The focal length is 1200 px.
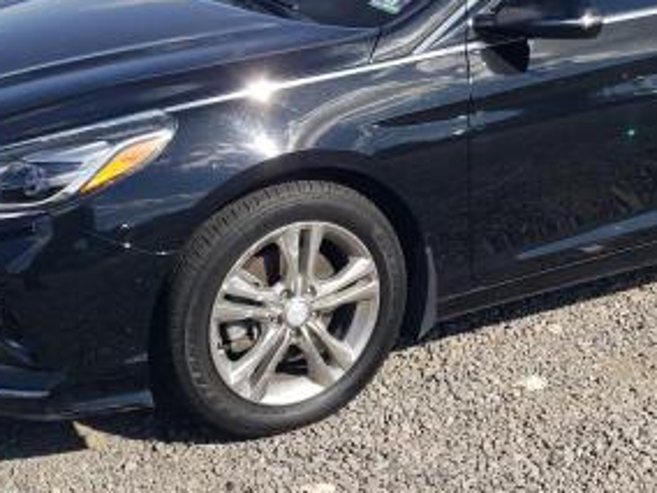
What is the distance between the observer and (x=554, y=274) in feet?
13.0

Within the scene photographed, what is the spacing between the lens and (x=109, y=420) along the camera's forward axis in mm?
3736

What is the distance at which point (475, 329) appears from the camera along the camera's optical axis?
4.29 m

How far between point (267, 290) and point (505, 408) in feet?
2.81

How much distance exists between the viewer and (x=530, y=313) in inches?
174

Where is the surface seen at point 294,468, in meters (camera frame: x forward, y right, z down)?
(3.47, -0.09, 0.62)

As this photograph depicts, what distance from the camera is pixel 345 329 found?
3.68 m

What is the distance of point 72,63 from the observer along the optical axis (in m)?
3.65

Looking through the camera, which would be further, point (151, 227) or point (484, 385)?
point (484, 385)

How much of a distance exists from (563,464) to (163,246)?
1.28 meters

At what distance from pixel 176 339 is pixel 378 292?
63 cm

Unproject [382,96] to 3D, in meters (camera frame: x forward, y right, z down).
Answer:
(3.51, 0.16, -0.44)

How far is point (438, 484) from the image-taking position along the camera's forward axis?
11.0 feet

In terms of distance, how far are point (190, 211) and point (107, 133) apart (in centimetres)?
31

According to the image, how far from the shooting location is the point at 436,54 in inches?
142

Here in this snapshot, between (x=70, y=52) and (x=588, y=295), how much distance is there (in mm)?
2107

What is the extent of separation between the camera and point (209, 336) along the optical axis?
11.1 ft

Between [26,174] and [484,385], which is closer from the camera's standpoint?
[26,174]

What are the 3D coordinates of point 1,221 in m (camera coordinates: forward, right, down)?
(3.18, -0.84, -0.07)

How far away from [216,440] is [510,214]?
1126mm
